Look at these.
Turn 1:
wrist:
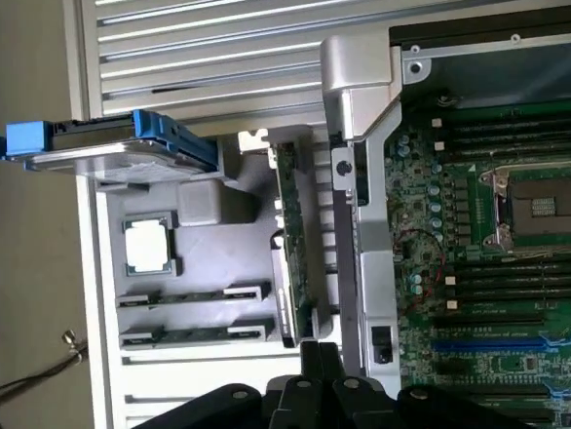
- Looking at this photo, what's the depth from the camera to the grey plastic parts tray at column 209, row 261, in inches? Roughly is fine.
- 15 in, roughly.
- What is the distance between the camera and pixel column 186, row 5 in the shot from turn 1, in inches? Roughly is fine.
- Pixel column 186, row 5 in the shot from turn 1 sits about 16 in away.
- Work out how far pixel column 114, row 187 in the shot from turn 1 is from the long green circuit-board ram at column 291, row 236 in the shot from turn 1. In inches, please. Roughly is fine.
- About 7 in apart.
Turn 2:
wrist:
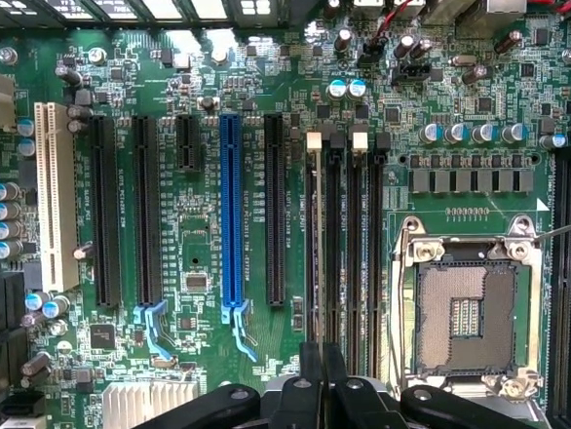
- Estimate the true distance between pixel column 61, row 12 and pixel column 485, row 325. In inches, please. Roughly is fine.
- Somewhere around 10 in.
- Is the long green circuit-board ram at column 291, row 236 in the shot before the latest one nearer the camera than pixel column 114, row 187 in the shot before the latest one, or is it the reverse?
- It looks like the long green circuit-board ram at column 291, row 236 in the shot before the latest one is nearer.
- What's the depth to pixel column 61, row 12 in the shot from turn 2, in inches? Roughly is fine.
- Somewhere near 7 in.
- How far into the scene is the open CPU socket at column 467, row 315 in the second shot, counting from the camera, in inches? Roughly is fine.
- Maybe 8 in.
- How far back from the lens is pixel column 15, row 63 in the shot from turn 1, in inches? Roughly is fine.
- The depth is 50 in.
